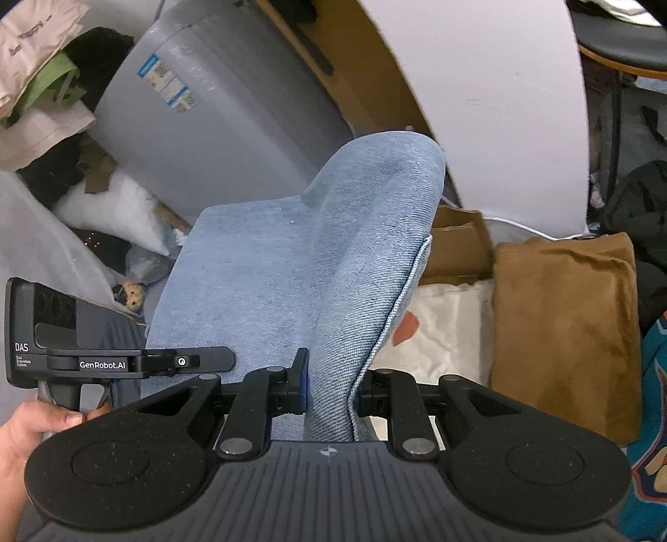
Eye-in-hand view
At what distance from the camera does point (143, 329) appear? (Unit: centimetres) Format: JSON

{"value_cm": 93}

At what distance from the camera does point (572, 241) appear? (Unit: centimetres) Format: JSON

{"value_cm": 42}

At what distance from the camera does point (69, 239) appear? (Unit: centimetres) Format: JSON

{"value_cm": 80}

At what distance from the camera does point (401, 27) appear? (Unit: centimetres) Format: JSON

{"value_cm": 27}

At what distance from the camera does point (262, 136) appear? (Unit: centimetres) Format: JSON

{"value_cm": 59}

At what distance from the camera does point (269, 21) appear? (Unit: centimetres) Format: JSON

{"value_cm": 56}

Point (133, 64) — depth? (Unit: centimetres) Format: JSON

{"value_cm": 41}

